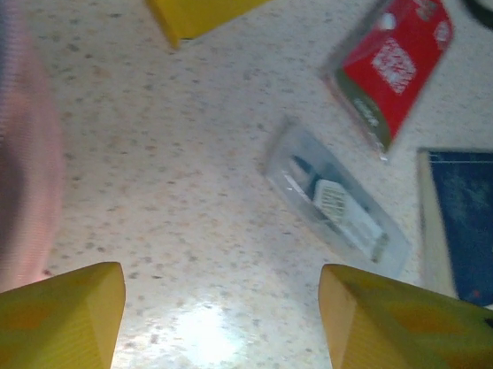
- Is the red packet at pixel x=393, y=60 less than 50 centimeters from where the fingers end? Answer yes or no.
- Yes
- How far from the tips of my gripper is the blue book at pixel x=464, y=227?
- The fingertips are 11.3 inches from the blue book at pixel x=464, y=227.
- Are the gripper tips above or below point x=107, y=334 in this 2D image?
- The gripper tips appear above point x=107, y=334 in the 2D image.
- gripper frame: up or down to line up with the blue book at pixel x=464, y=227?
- To aim directly at the blue book at pixel x=464, y=227, the end effector must shift, in its own frame, down.
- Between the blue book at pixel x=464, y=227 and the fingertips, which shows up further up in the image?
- The blue book at pixel x=464, y=227 is further up in the image.
